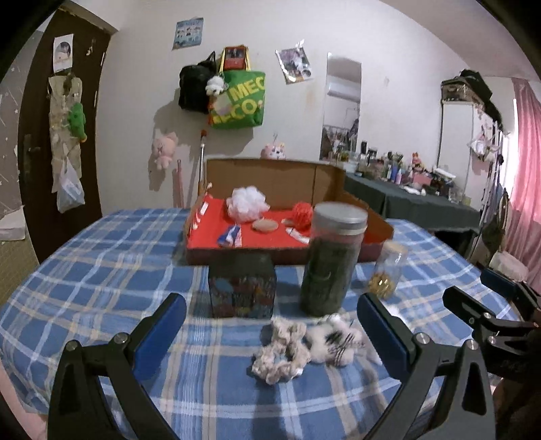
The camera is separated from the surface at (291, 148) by 1.349 metres.
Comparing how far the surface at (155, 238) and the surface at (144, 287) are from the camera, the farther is the surface at (155, 238).
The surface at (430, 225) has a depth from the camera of 0.951 metres.
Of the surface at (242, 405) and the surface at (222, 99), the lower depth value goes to the surface at (242, 405).
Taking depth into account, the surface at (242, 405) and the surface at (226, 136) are 1.411 metres apart.
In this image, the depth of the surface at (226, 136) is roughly 1.254 metres.
